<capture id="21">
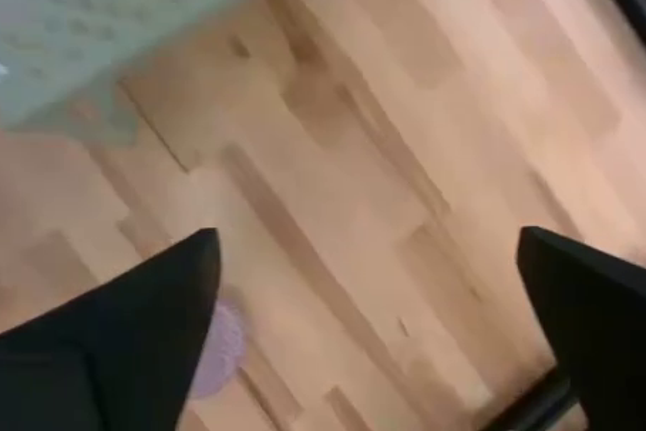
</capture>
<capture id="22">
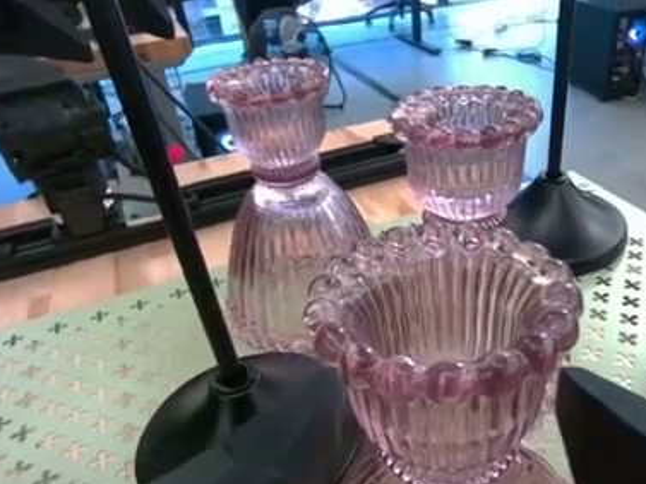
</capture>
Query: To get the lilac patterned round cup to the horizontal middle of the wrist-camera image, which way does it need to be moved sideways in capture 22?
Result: left
